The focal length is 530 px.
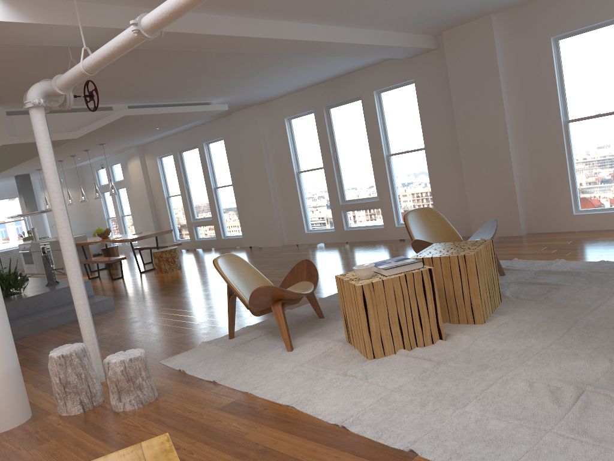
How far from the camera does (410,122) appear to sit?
7971mm

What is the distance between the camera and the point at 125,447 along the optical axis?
2.91m

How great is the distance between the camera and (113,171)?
49.1 feet

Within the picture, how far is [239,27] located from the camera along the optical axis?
16.0 feet

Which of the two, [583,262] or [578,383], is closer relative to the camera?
[578,383]

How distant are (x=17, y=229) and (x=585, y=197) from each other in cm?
1491

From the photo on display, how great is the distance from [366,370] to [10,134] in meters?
5.48

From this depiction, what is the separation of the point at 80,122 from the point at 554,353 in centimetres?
636

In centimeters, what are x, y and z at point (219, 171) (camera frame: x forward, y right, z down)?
(1156, -190, -127)

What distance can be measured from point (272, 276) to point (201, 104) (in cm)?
315

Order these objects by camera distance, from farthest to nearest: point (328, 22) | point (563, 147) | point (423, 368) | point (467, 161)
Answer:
1. point (467, 161)
2. point (563, 147)
3. point (328, 22)
4. point (423, 368)

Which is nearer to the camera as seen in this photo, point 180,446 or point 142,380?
point 180,446

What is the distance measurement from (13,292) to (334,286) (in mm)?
4942

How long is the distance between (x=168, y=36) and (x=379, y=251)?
4.29 m

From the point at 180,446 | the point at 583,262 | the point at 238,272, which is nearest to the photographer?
the point at 180,446

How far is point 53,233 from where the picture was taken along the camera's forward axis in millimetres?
15601

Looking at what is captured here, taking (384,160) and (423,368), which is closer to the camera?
(423,368)

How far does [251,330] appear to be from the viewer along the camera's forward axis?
4.72m

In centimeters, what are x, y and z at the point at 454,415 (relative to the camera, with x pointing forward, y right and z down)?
(256, 71, 89)

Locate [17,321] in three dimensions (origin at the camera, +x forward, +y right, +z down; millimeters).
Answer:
(6512, -3550, 1112)

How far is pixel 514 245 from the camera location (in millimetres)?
6327

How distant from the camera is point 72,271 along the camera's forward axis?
3.97 metres

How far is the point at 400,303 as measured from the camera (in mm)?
3508
